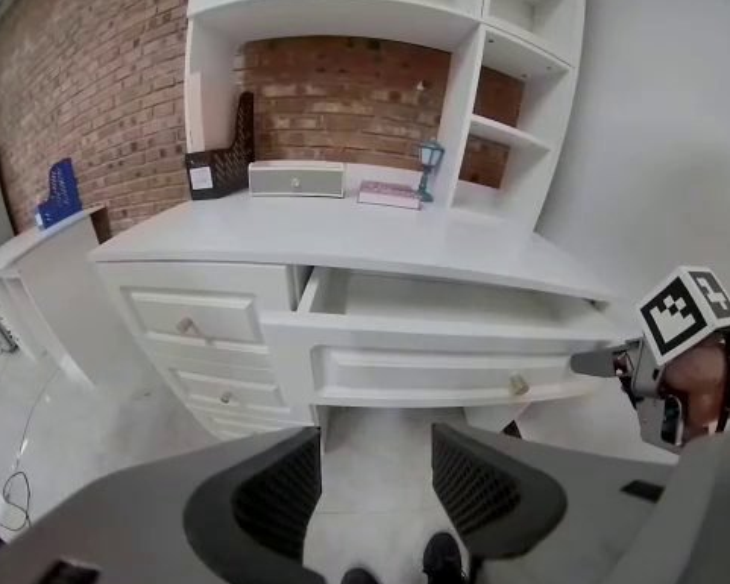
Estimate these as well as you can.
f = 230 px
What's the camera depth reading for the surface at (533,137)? About 458 mm.
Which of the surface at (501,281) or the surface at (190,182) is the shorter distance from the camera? The surface at (501,281).
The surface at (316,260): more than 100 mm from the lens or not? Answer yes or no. Yes.
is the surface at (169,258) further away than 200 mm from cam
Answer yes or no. Yes.
